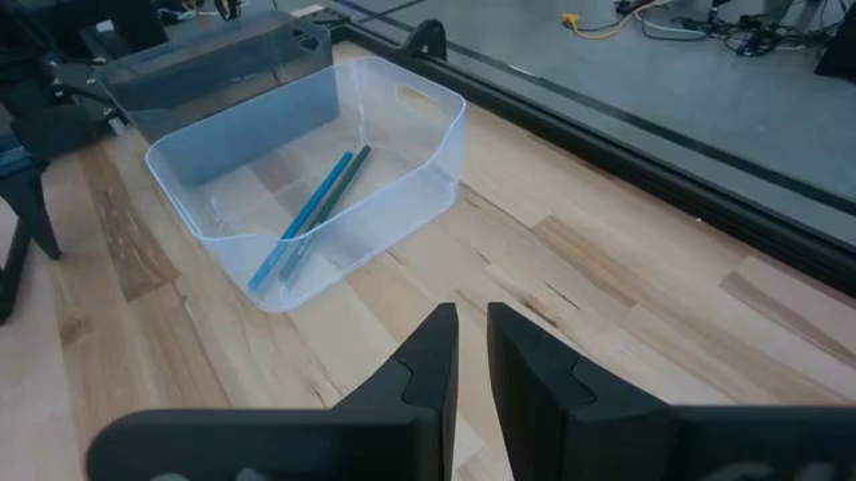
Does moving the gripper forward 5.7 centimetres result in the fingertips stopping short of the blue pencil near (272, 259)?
yes
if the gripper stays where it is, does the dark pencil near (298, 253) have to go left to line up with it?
no
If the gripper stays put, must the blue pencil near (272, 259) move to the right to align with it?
yes
